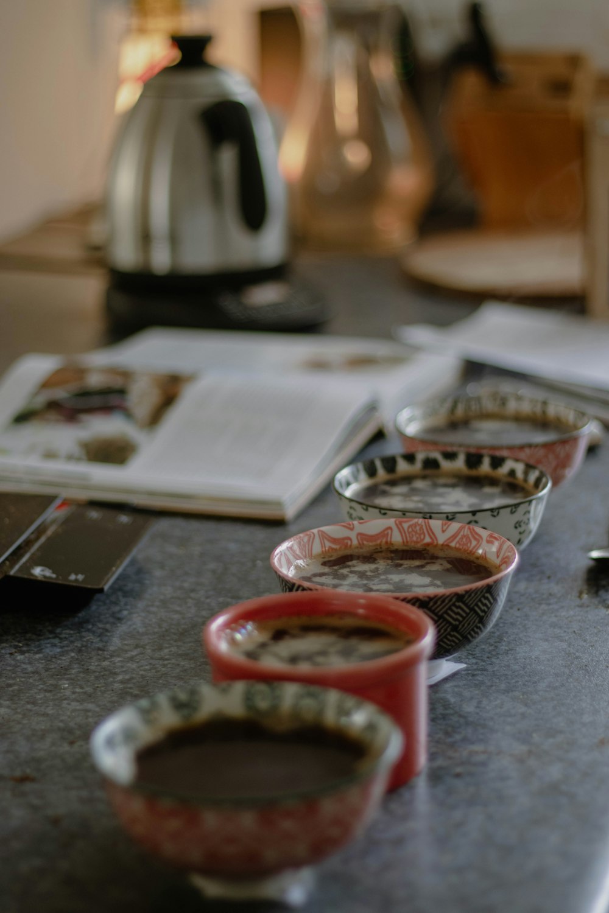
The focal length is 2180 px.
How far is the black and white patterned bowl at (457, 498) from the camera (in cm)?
122.7
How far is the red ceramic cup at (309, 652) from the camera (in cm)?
103.1
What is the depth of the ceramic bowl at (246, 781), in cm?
93.8
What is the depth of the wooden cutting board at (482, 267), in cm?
208.3
